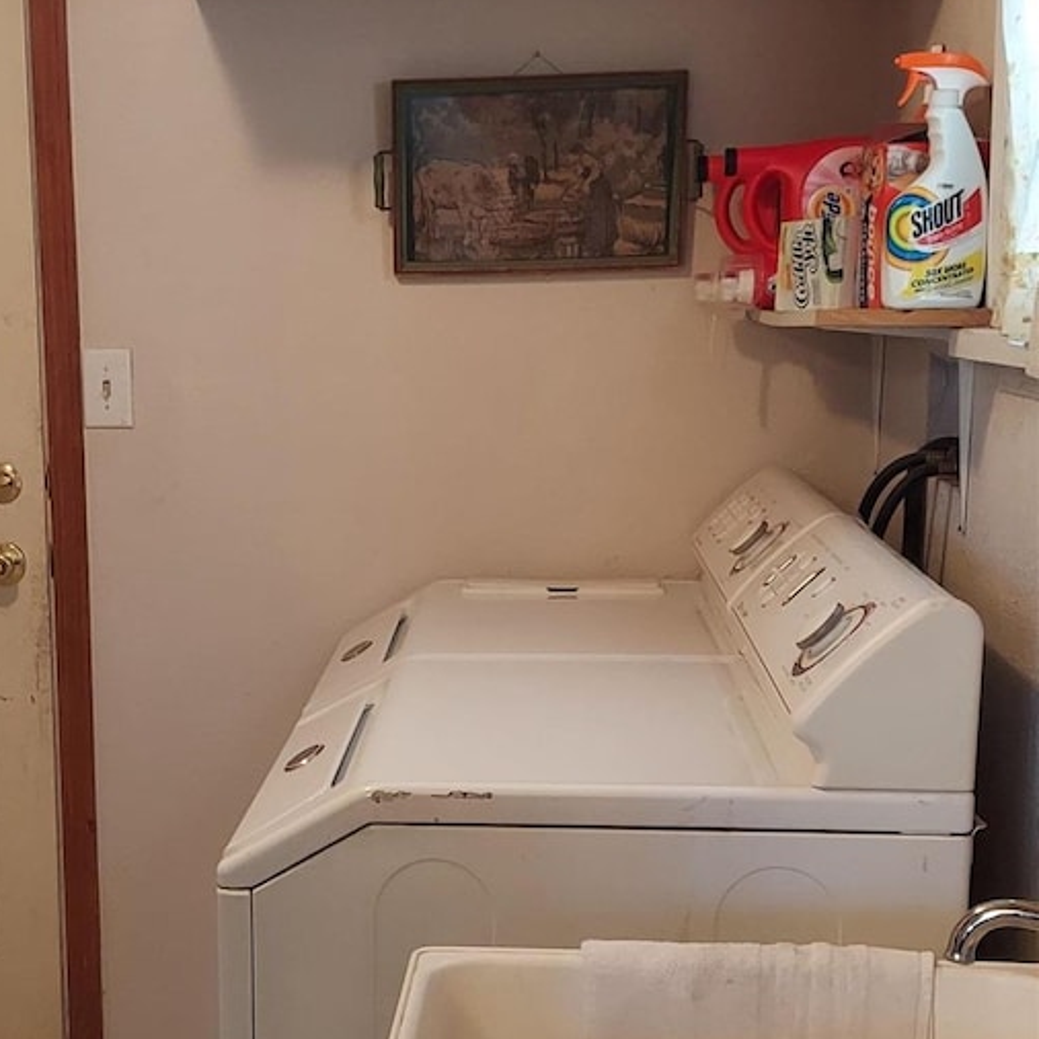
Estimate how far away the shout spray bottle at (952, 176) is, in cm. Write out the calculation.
Edges: (933, 50), (933, 312)
True size ~ 26.5 cm
Size in the image = 312 - 50 = 262 px
Focal length ~ 1960 px
Depth = focal length * true size / size in the image = 1960 * 26.5 / 262 = 198.2 cm
